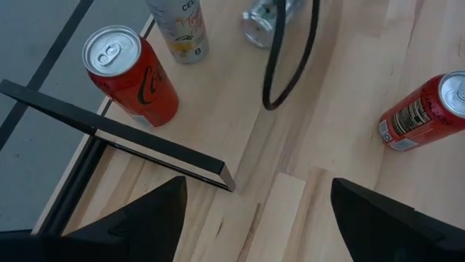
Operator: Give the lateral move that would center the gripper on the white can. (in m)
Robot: left by 0.087 metres
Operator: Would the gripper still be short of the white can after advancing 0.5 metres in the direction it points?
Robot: no
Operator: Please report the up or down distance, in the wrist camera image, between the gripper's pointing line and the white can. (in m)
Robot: up by 0.082 metres
